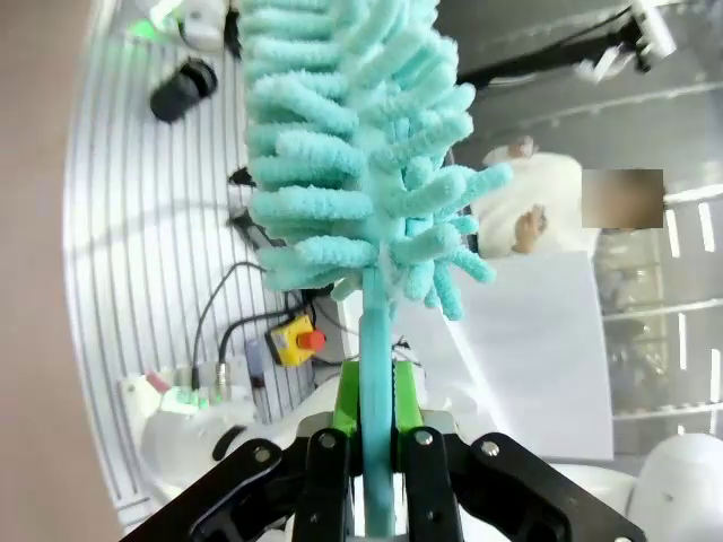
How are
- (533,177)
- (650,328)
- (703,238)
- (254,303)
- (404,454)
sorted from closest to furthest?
(404,454) < (254,303) < (533,177) < (703,238) < (650,328)

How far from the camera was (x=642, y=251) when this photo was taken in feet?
6.009

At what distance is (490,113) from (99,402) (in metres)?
2.451

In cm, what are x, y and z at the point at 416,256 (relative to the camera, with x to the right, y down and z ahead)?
(1.5, -0.5, 10.9)

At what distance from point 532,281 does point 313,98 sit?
50.6 centimetres

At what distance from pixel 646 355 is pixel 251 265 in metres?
2.196

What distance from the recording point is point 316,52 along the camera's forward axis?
11.3cm

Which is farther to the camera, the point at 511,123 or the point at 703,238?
the point at 511,123

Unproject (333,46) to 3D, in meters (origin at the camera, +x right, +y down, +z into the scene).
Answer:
(-0.009, -0.073, 0.116)

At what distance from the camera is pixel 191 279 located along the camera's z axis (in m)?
0.633

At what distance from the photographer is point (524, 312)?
578 mm

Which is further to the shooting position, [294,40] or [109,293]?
[109,293]

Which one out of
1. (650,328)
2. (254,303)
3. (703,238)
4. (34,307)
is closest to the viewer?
(34,307)

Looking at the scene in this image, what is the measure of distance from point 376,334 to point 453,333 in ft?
1.812

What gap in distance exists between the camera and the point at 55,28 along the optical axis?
335 millimetres

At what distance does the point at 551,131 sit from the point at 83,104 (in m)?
2.245

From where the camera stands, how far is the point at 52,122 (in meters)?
0.345

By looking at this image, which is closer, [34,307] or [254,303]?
[34,307]

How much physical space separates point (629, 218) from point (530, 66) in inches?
41.37

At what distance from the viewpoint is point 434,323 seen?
653 millimetres

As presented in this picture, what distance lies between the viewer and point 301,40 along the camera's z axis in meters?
0.116

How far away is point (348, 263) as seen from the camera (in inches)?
4.38

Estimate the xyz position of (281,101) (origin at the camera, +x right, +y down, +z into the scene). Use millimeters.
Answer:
(-22, -49, 105)
